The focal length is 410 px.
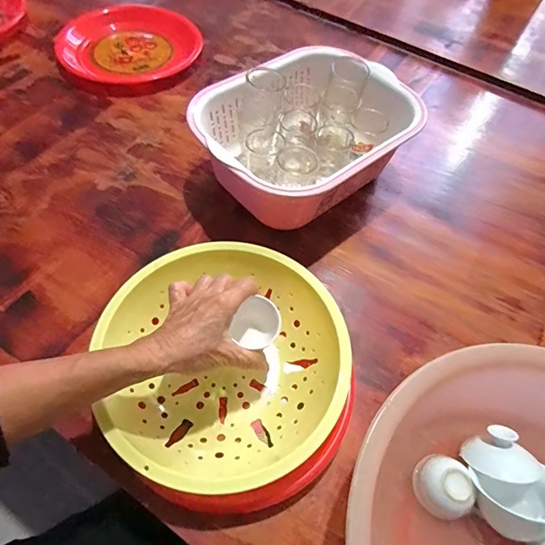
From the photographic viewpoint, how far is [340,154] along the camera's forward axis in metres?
0.566

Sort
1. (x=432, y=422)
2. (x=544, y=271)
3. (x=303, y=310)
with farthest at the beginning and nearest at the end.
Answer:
(x=544, y=271), (x=303, y=310), (x=432, y=422)

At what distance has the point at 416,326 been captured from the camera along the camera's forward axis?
511 millimetres

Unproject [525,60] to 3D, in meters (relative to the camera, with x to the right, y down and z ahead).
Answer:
(0.515, -0.431, 0.825)

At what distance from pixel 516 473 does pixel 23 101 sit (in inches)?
34.66

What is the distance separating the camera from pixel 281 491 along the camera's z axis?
371 mm

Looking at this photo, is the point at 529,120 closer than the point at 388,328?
No

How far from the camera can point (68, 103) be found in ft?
2.284

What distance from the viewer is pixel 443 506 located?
368mm

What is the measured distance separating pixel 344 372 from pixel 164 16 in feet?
2.590

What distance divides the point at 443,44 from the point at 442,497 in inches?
34.26

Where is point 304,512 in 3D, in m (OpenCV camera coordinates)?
(0.031, 0.233, 0.394)

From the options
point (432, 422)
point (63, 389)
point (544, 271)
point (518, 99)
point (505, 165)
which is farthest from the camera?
point (518, 99)

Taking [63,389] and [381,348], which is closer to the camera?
[63,389]

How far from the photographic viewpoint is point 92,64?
751 mm

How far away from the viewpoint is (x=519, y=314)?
518mm

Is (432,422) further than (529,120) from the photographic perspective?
No

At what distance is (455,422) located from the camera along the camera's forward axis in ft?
1.378

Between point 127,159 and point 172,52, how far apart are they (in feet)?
0.941

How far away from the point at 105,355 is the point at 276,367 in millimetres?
202

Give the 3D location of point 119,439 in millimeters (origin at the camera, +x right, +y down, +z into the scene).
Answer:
(-135, 148, 359)

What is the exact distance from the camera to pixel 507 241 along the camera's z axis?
584 millimetres

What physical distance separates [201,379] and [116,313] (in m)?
0.117
